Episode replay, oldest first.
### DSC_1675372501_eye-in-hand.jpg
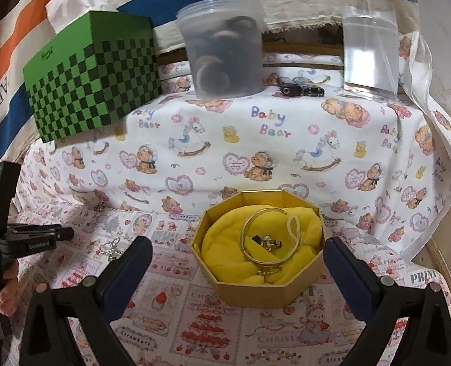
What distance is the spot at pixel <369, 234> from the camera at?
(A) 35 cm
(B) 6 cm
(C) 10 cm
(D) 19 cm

D

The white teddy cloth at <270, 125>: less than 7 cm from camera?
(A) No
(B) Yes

A

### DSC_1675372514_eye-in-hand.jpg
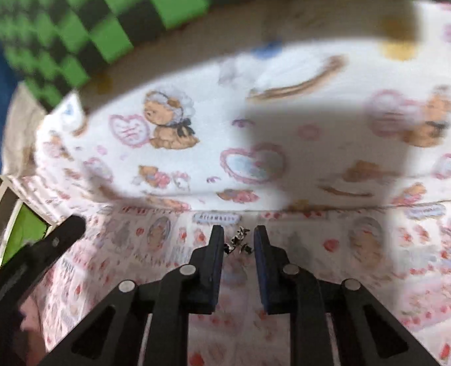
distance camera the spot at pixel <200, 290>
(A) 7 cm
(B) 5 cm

A

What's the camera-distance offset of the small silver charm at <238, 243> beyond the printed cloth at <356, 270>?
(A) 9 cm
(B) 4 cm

B

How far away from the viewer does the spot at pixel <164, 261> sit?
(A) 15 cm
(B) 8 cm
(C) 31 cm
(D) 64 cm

A

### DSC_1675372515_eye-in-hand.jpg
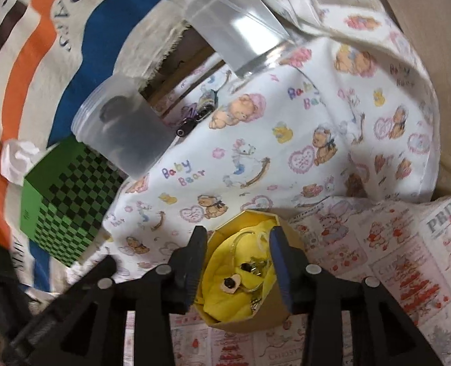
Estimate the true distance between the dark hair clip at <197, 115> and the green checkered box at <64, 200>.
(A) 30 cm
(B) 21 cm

B

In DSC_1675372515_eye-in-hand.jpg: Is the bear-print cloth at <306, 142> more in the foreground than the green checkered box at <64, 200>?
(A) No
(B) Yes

B

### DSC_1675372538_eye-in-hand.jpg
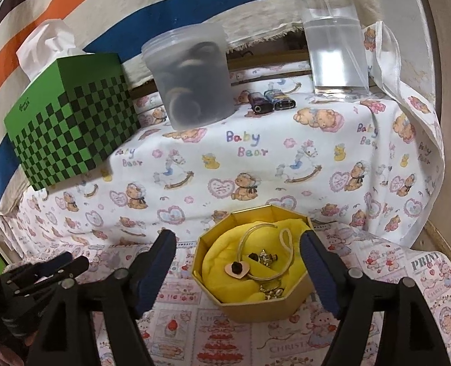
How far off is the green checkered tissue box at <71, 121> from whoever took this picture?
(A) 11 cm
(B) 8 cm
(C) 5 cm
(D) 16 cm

D

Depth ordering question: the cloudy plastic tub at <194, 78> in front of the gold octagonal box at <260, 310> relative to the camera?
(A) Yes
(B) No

B

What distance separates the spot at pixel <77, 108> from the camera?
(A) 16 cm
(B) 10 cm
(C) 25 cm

A

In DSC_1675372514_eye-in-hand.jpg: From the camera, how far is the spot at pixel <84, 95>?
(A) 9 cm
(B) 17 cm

A

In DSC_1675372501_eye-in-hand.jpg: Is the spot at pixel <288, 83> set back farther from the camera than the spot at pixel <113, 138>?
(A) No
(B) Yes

A

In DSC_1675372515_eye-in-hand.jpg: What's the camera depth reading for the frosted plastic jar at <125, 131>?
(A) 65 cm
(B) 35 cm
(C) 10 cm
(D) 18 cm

D

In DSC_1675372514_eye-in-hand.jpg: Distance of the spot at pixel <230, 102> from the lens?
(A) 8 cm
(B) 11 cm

A

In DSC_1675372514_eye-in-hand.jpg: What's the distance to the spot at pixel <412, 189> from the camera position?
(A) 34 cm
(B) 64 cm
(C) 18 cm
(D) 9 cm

D

